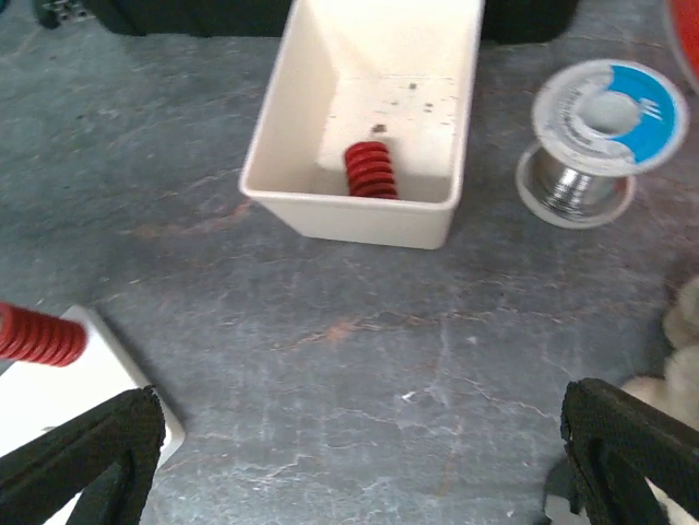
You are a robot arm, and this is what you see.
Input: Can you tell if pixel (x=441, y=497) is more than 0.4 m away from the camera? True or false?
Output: False.
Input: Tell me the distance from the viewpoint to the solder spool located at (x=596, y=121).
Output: About 19.9 cm.
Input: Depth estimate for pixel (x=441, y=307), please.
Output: About 24.5 cm.
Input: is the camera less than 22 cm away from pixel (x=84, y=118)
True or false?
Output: False.
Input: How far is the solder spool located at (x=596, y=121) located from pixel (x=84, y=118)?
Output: About 38.1 cm.
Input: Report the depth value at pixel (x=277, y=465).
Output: About 23.5 cm.
